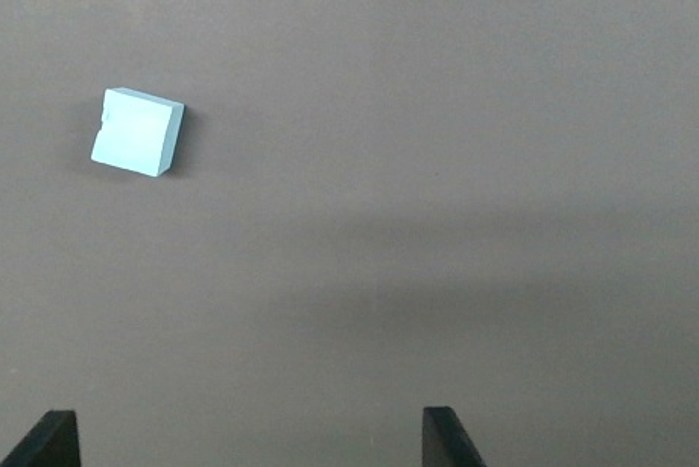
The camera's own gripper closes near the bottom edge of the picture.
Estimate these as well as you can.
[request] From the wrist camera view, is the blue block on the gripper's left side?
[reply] Yes
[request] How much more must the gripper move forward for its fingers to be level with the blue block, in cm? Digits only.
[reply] 34.4
